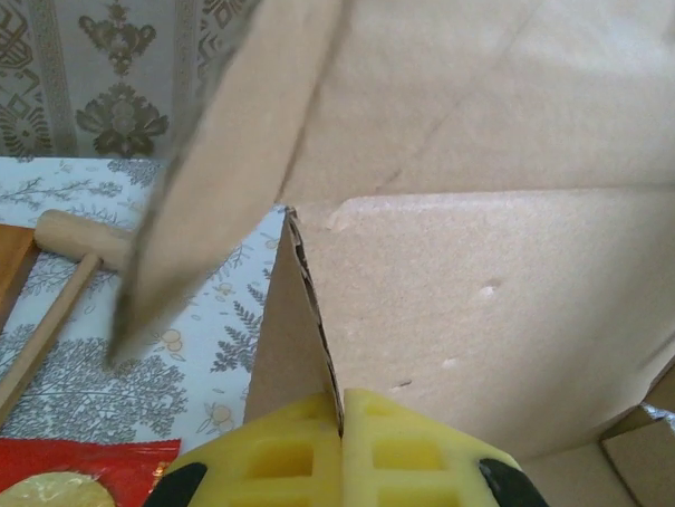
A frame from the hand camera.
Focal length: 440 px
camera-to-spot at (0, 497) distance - 0.186 meters
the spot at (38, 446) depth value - 0.211 meters
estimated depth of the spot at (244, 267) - 0.327 meters
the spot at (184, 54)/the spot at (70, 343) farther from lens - the spot at (184, 54)
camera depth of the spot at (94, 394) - 0.240 meters
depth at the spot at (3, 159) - 0.324 meters
